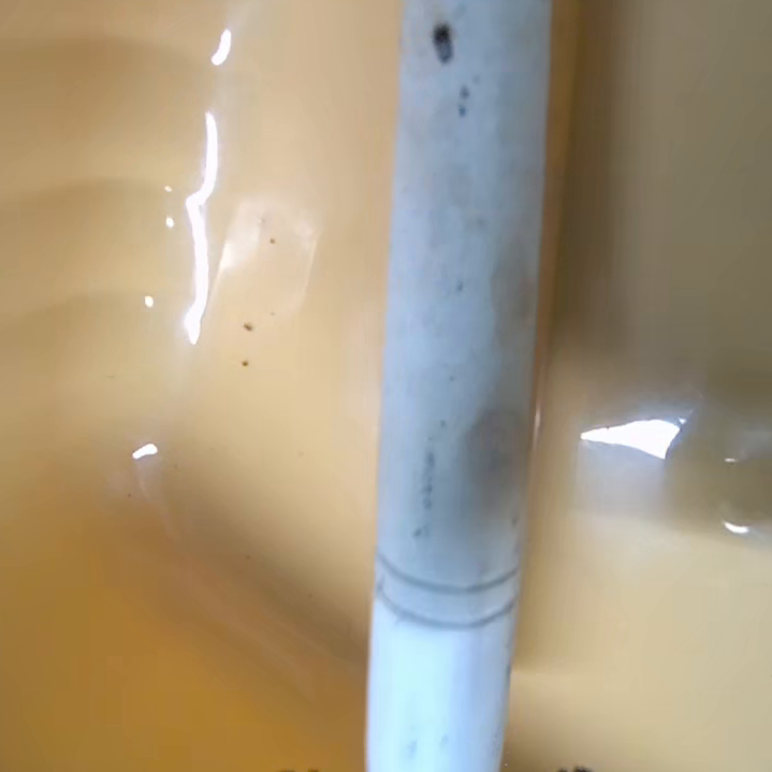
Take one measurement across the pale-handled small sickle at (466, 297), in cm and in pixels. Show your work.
Physical span ≈ 1.9 cm
Opposite edges: (388, 290), (540, 305)
Span in the image = sqrt((540 - 388)^2 + (305 - 290)^2) = 153 px
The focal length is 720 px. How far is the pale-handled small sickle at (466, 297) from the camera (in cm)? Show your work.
Depth = focal length * physical span / span in the image = 720 * 1.9 / 153 = 8.9 cm
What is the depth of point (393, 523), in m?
0.10
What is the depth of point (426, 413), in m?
0.09
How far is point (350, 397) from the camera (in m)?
0.12
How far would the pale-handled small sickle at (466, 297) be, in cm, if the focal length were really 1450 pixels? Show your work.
Depth = focal length * physical span / span in the image = 1450 * 1.9 / 153 = 18.0 cm
